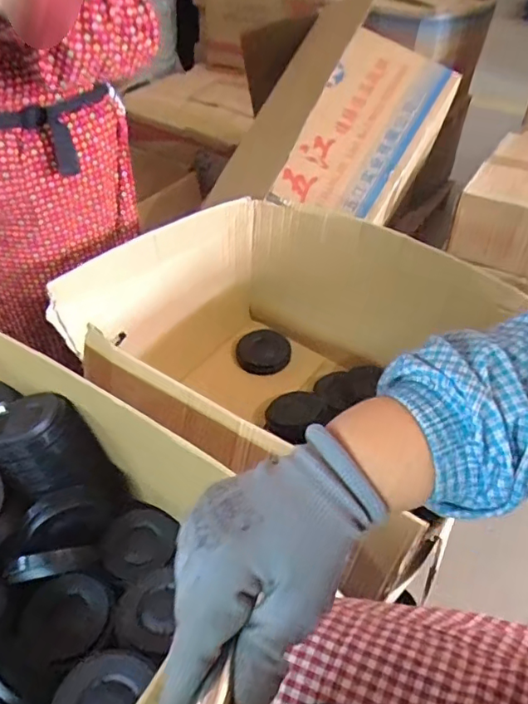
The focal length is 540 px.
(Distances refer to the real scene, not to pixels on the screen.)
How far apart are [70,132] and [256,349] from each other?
560 mm

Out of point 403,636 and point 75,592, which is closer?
point 403,636

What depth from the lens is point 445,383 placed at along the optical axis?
286mm

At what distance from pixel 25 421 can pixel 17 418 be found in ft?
0.036

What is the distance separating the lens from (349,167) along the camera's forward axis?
1.241 m

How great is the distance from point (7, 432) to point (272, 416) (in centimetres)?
49.1

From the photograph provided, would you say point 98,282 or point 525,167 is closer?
point 98,282

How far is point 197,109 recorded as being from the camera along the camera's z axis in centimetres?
227.4

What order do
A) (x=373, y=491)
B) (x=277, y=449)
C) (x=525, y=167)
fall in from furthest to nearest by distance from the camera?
(x=525, y=167) > (x=277, y=449) > (x=373, y=491)

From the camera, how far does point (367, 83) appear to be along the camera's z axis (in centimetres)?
117.7

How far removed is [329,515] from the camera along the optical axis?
0.867 ft

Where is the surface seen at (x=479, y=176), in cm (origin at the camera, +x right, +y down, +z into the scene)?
(53.9, -43.9, 135.5)

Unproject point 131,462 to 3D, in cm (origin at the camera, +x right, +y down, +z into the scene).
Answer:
(-19.5, 16.4, 80.0)

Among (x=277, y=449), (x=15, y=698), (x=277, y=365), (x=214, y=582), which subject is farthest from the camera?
(x=277, y=365)

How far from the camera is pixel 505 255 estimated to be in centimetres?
145.2

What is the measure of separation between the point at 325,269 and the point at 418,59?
1.565 feet

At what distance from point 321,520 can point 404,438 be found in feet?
0.211

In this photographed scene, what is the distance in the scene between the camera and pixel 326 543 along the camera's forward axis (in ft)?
0.864

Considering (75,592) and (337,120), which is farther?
(337,120)

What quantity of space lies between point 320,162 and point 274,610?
113.0cm

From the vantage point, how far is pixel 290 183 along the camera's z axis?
1232mm

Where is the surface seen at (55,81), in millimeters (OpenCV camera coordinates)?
(-272, -352, 705)

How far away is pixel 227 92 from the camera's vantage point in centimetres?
219.0
